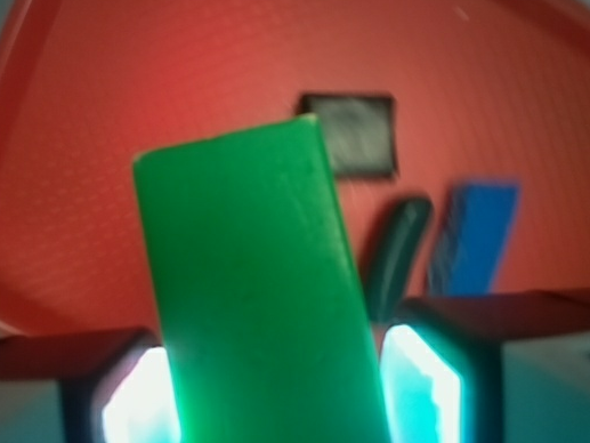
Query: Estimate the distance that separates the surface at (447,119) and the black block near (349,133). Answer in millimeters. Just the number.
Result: 61
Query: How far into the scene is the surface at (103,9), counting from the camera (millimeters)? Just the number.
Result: 181
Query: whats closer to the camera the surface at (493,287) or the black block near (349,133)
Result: black block near (349,133)
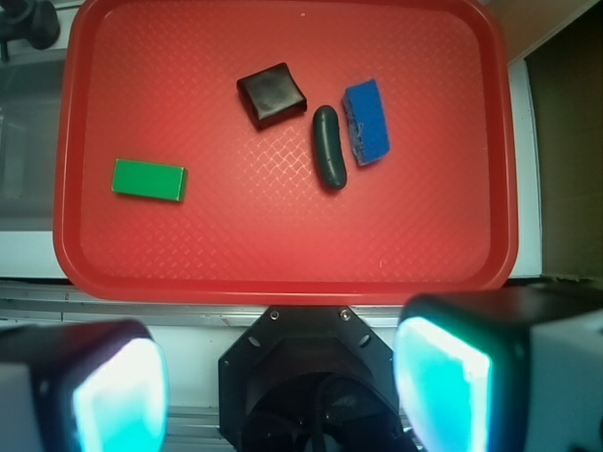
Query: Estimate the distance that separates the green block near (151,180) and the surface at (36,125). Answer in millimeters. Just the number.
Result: 135
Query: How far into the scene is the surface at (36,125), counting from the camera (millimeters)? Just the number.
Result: 268
